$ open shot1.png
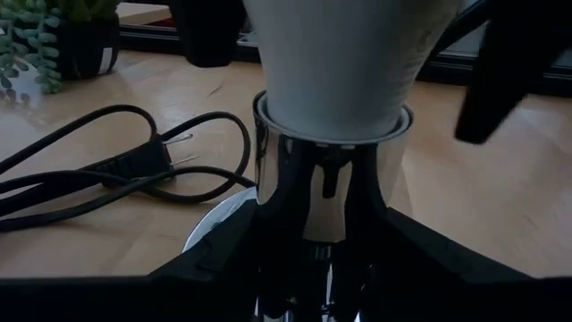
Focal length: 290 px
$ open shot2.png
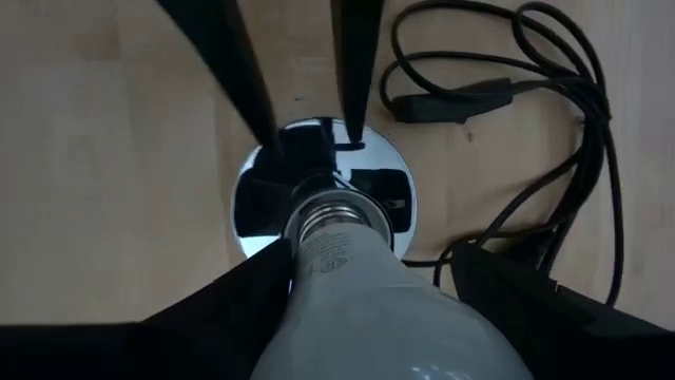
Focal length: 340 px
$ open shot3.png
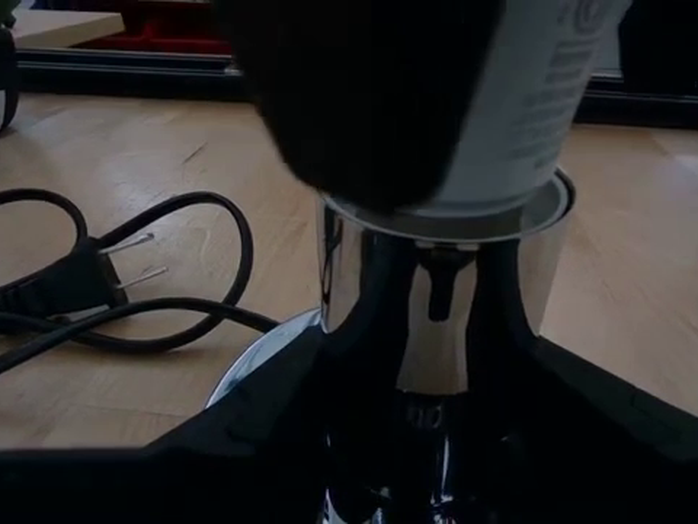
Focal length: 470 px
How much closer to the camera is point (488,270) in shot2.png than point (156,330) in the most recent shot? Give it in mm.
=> 87
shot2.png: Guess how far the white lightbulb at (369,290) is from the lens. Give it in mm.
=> 67
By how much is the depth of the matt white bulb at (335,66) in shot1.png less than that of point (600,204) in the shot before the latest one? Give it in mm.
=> 170
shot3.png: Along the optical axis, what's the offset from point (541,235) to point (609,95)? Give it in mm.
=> 291
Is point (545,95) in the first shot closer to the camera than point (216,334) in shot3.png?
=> no
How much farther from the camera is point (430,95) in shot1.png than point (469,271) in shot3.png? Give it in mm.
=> 253
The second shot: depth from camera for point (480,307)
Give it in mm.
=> 87
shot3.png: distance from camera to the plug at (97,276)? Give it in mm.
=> 171
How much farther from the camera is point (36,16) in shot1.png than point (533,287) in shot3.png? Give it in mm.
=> 179
